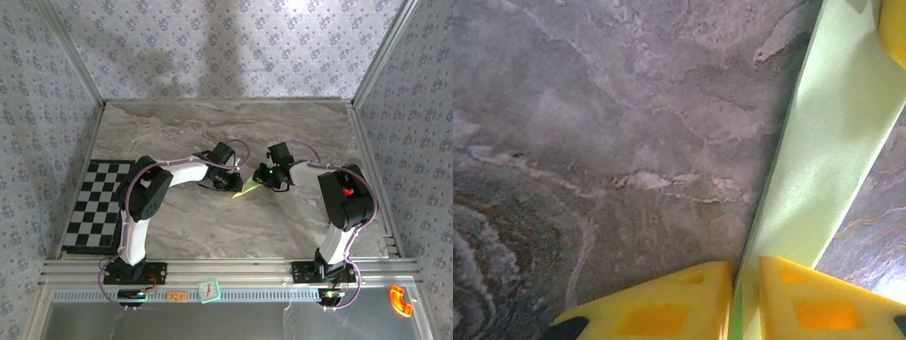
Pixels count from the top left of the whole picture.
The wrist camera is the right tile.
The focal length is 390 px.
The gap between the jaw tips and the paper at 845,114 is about 2 inches.
